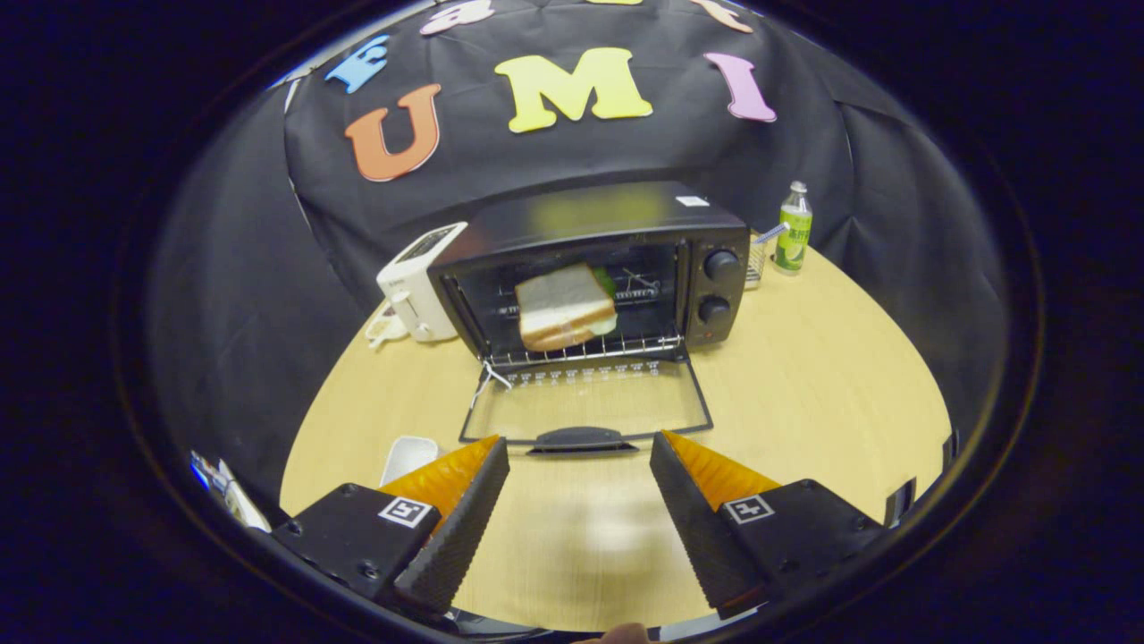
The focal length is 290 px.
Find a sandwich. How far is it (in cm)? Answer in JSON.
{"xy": [566, 309], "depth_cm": 30.9}
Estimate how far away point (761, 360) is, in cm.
31.5
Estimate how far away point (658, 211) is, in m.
0.274
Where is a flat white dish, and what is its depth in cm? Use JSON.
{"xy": [407, 455], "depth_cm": 26.6}
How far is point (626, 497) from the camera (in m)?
0.221
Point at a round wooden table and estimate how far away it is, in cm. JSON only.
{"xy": [804, 384], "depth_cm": 26.7}
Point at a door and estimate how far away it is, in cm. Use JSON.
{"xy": [584, 407], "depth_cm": 31.4}
